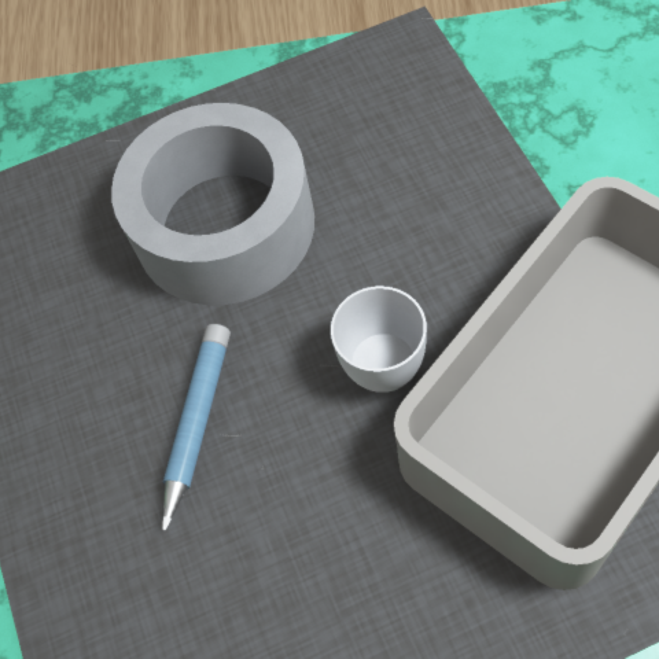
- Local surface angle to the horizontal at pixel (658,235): 90°
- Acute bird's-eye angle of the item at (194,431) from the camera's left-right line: 79°
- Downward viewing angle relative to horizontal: 62°
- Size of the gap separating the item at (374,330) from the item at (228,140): 6 cm
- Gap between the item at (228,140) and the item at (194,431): 2 cm
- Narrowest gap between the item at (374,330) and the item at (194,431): 7 cm
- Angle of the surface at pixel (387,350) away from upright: 90°
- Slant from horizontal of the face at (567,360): 0°
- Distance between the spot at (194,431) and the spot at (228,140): 18 cm
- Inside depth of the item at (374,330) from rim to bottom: 4 cm
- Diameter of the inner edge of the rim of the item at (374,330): 5 cm
